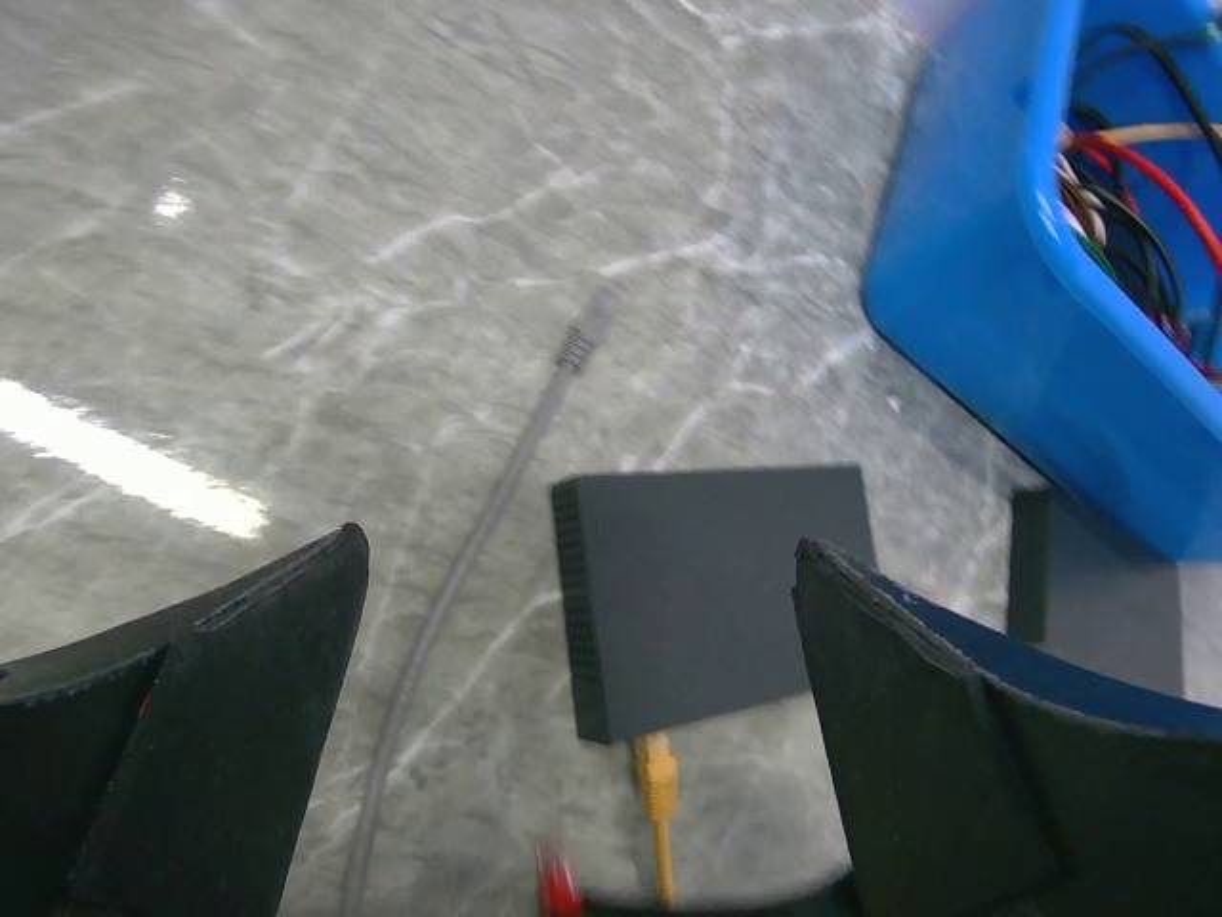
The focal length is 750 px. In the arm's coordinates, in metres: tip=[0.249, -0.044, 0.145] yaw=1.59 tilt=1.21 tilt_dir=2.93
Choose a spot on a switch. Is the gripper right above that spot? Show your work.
Switch: pixel (716, 595)
Where the gripper would land: (384, 597)
Offset right in the picture ≈ 0.126 m
Offset up in the picture ≈ 0.007 m
Picture right, in the arm's axes = (cos(yaw), sin(yaw)) = (cos(1.59), sin(1.59)) = (-0.019, 1.000)
Picture up, in the arm's axes = (-sin(yaw), cos(yaw)) = (-1.000, -0.019)
Move = offset right × picture right + offset up × picture up = 0.126 × (-0.019, 1.000) + 0.007 × (-1.000, -0.019) = (-0.009, 0.126) m
Goal = tip + move = (0.249, -0.044) + (-0.009, 0.126) = (0.240, 0.082) m
Length of the move = √((-0.009)² + 0.126²) = 0.126 m
Lined up (within 0.02 m)? 0.126 ≥ 0.02, so no
